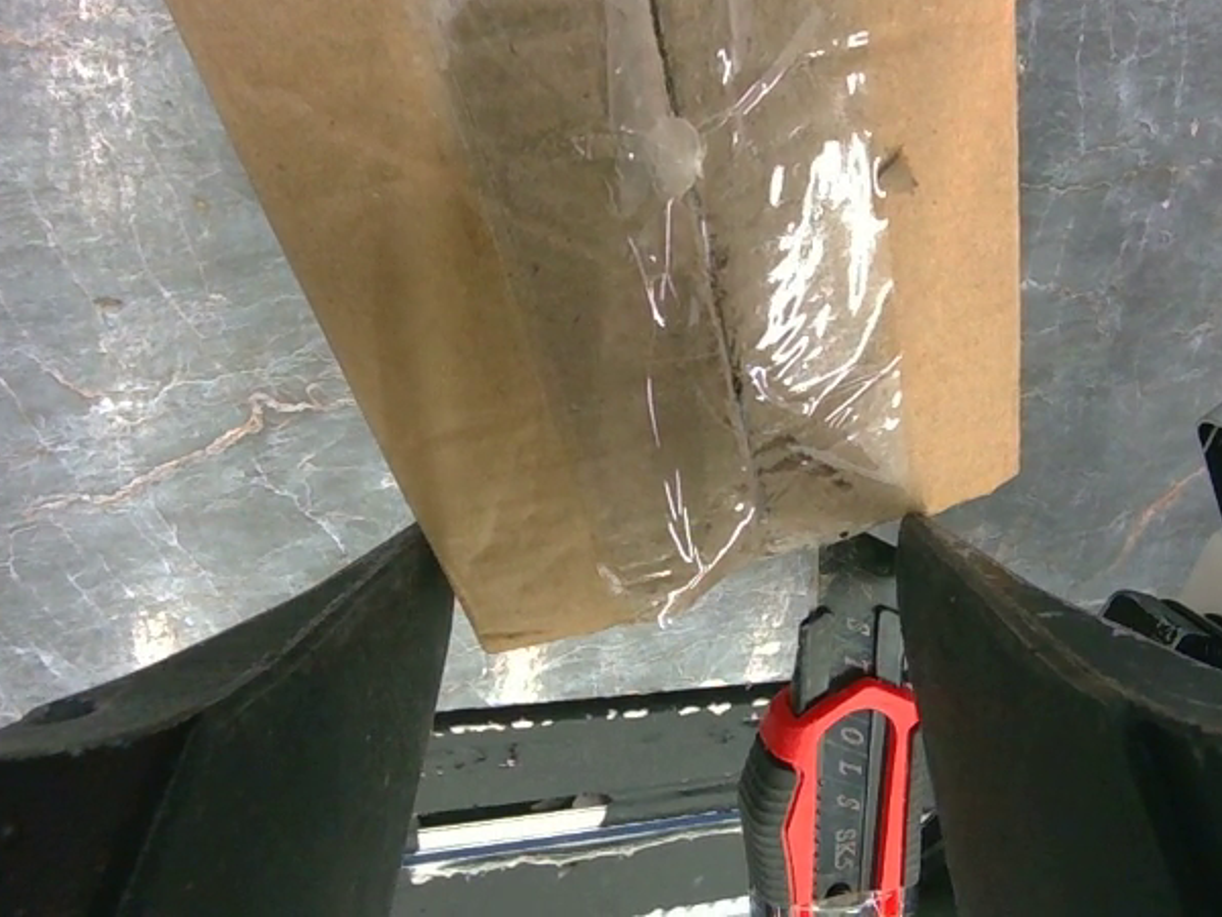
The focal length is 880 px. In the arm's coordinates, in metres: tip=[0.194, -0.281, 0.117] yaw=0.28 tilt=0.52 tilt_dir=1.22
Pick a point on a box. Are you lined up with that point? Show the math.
Box: at (630, 157)
Where the gripper would land: (546, 330)
Gap right in the image ≈ -0.010 m (measured in the arm's xy plane; from this camera angle, the point appears right of the landing spot)
Gap up in the image ≈ 0.066 m
Image right, in the arm's axes = (cos(yaw), sin(yaw)) = (cos(0.28), sin(0.28)) = (0.961, 0.276)
Image up, in the arm's axes = (-sin(yaw), cos(yaw)) = (-0.276, 0.961)
Move = gap right × image right + gap up × image up = -0.010 × (0.961, 0.276) + 0.066 × (-0.276, 0.961) = (-0.028, 0.061) m
Target = tip + move = (0.194, -0.281) + (-0.028, 0.061) = (0.166, -0.220) m
Distance to move = √((-0.028)² + 0.061²) = 0.067 m
Lined up (within 0.02 m)? 0.067 ≥ 0.02, so no
